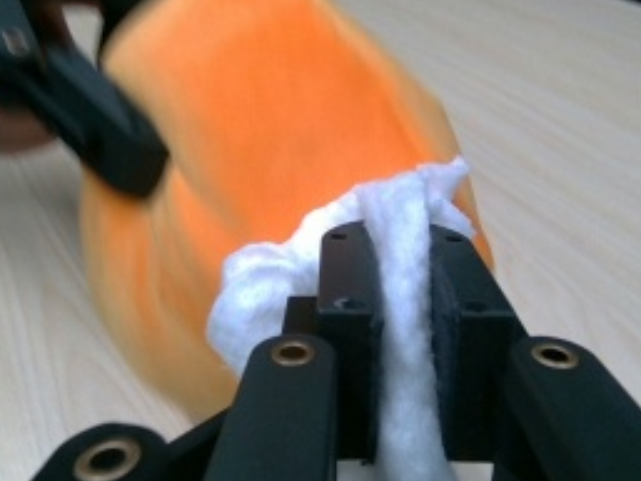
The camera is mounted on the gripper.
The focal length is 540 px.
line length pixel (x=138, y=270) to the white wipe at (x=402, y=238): 0.081 m.
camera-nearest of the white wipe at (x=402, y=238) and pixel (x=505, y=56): The white wipe at (x=402, y=238).
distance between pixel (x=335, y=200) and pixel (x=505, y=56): 0.341 m.
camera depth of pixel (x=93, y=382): 0.211 m.
